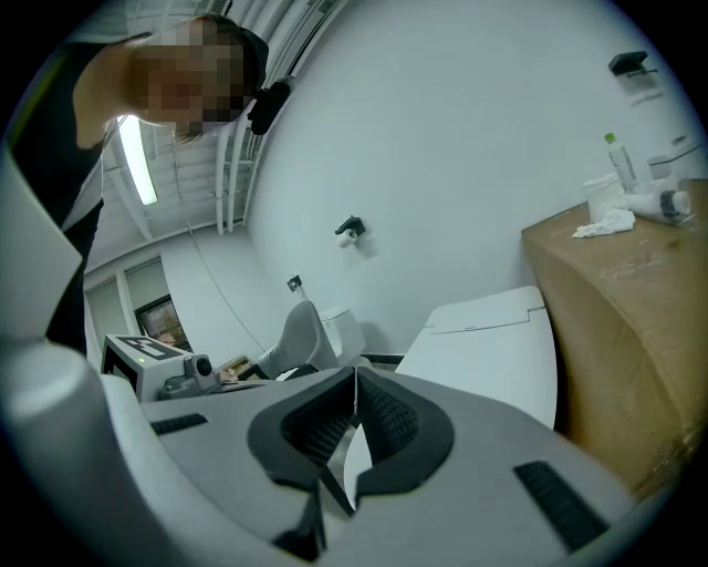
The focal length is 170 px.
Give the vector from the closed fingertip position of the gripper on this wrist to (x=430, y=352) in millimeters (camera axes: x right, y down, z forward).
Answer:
(222, 143, 328)

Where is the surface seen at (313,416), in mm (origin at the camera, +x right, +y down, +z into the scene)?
(-19, 58, 61)

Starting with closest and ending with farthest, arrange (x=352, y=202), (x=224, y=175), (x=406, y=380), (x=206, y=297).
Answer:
1. (x=406, y=380)
2. (x=352, y=202)
3. (x=224, y=175)
4. (x=206, y=297)

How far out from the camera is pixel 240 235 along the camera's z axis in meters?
2.50

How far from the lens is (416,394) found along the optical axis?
0.07m

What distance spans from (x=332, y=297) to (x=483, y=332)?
1.26 m

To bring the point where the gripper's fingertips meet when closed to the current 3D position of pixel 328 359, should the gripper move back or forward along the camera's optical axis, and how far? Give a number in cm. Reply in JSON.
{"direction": "forward", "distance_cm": 37.2}

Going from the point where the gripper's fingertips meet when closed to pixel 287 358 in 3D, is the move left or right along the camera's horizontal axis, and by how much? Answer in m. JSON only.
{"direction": "left", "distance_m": 0.317}

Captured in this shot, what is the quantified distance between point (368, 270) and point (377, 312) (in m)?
0.32

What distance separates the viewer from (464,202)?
592 mm

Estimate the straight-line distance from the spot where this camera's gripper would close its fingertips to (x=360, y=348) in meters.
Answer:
1.13

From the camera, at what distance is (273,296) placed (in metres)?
2.59

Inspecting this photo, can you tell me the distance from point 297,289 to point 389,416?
2005 millimetres

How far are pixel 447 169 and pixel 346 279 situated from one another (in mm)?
953

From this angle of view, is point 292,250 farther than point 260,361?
Yes

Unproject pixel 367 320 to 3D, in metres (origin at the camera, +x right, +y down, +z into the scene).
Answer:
(0.094, 0.286, 1.291)

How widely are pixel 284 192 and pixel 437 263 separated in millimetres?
1503

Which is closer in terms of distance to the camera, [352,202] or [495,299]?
[495,299]

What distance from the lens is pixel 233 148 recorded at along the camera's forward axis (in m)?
1.18

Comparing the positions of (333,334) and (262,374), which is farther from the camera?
(333,334)

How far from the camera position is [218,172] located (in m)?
1.32

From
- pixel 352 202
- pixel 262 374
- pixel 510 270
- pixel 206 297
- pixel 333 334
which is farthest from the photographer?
pixel 206 297

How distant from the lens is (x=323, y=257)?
137.5 centimetres

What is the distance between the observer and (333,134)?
2.812 feet

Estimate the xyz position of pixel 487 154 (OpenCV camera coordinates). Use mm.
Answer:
(515, -509, 450)

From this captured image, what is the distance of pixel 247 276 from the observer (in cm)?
242.3

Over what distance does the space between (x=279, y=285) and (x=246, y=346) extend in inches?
41.68
